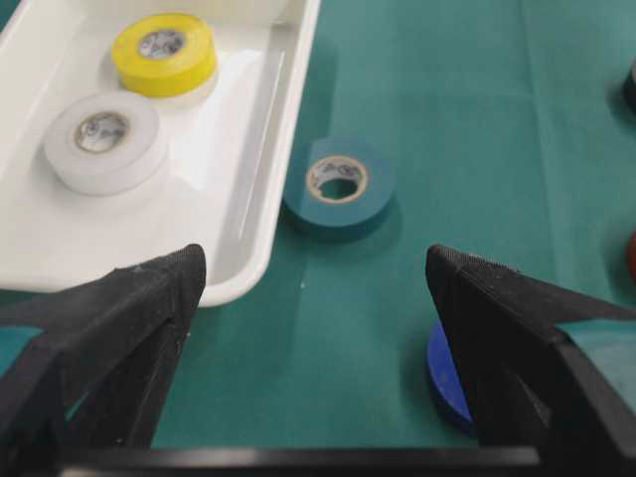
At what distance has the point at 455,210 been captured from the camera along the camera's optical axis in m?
0.388

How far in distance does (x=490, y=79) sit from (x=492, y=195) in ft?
0.347

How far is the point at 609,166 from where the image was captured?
0.401 m

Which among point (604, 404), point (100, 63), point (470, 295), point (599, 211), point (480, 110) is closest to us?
point (604, 404)

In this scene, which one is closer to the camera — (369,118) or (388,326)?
(388,326)

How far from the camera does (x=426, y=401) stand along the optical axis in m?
0.321

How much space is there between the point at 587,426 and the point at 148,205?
0.344 metres

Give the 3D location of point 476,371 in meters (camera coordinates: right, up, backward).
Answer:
(0.036, -0.029, -0.135)

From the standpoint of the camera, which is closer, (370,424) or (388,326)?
(370,424)

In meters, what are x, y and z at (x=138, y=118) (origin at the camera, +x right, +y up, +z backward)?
(-0.111, 0.075, -0.413)

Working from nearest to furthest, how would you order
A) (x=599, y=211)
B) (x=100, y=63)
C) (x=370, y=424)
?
(x=370, y=424), (x=599, y=211), (x=100, y=63)

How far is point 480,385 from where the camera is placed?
0.132 metres

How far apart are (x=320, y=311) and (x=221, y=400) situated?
2.85 inches

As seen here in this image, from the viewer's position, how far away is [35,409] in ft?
0.288

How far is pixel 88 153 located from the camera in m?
0.400

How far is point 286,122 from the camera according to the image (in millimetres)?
379

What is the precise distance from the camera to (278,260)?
37.4 centimetres

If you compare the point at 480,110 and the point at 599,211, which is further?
the point at 480,110

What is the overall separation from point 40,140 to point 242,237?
6.68 inches

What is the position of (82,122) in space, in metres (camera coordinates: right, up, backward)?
(-0.149, 0.074, -0.417)

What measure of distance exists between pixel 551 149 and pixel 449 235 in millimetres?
98

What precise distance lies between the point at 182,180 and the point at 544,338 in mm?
336

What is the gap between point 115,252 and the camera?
380 mm
